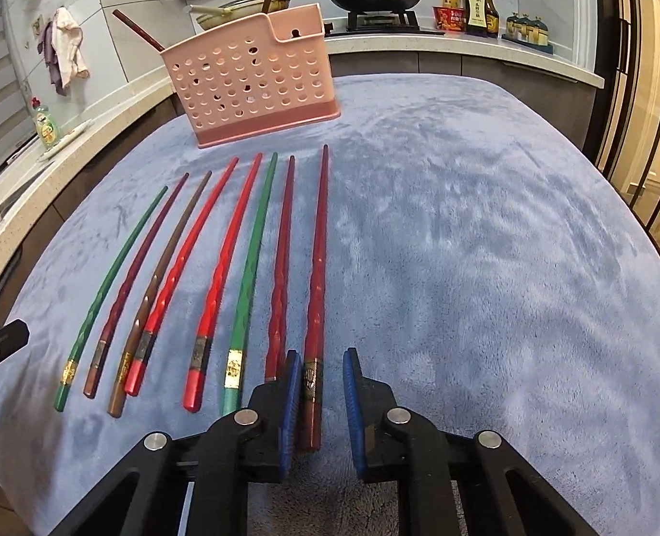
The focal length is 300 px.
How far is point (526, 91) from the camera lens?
60.7cm

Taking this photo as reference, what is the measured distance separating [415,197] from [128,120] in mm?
663

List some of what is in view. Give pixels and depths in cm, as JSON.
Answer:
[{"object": "blue-grey cloth", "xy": [466, 252], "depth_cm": 15.4}, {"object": "pink holder", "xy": [254, 79], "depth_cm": 27.1}]

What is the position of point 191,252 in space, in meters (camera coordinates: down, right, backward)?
(-0.012, -0.097, -0.195)

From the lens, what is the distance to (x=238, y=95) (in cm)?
28.5

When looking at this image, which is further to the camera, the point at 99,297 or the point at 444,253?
the point at 99,297

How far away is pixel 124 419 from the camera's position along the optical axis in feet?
0.385

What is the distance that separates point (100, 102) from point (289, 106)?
832 mm

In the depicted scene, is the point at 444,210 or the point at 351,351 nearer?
the point at 351,351

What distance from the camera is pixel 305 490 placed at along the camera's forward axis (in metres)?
0.091

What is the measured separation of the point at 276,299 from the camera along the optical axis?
0.493ft

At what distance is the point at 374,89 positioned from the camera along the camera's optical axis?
14.92 inches

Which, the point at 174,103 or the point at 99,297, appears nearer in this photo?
the point at 99,297

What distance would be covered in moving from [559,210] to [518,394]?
0.145 meters

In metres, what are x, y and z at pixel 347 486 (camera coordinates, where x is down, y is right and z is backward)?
(0.082, 0.007, -0.090)

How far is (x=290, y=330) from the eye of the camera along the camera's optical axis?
14.2 cm

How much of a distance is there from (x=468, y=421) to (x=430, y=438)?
0.153ft

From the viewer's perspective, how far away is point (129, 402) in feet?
0.406
